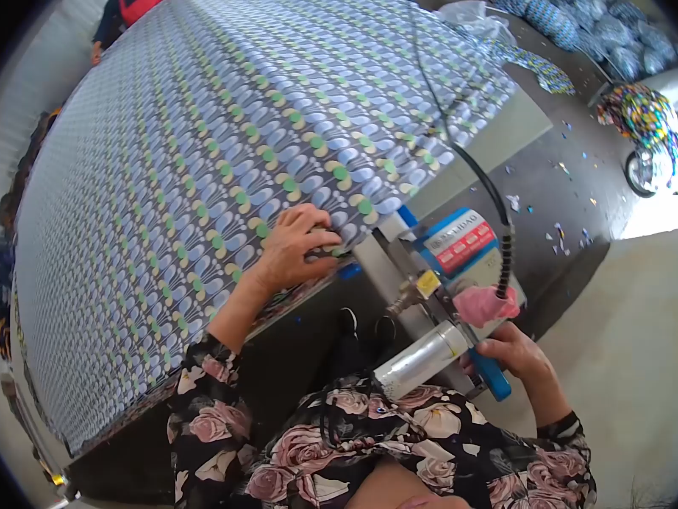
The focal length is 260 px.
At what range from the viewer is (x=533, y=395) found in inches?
9.94

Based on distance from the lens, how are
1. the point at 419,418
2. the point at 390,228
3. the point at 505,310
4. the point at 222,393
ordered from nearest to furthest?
the point at 505,310 < the point at 419,418 < the point at 222,393 < the point at 390,228

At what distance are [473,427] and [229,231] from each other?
447 mm

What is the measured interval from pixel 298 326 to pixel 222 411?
1051 mm

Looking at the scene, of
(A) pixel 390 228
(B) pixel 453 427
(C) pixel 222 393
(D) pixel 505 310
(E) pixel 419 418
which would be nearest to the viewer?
(D) pixel 505 310

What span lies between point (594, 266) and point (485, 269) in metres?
1.534

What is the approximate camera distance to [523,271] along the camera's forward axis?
1.108m

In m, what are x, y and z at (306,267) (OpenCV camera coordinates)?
(-0.045, 0.018, 0.358)

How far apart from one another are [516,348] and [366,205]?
29.4 cm

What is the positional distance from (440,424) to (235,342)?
0.274 m

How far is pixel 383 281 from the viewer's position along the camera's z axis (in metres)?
0.382

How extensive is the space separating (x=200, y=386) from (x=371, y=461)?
233 millimetres

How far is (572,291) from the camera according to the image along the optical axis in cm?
98.8

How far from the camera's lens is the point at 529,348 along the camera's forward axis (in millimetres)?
259

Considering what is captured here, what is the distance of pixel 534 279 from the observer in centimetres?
109.9

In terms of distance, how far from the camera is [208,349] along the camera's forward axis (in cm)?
30.2

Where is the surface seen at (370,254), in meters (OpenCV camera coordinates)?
(0.046, 0.000, 0.382)

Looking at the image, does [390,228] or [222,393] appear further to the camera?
[390,228]

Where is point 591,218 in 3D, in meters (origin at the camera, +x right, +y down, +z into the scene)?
(1.614, -0.260, 1.063)

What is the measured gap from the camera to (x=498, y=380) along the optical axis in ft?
0.863

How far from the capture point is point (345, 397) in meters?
0.260
